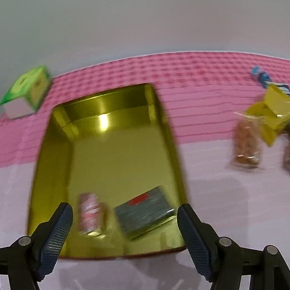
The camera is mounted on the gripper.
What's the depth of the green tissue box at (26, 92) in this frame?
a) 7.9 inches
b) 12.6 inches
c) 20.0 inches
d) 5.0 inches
b
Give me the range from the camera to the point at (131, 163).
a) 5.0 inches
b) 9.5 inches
b
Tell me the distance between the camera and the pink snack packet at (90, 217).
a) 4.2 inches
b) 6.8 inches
b
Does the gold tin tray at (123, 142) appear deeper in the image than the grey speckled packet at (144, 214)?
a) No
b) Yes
b
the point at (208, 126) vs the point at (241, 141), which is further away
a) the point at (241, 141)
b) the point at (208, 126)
b
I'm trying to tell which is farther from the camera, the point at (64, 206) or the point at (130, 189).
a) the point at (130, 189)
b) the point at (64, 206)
a
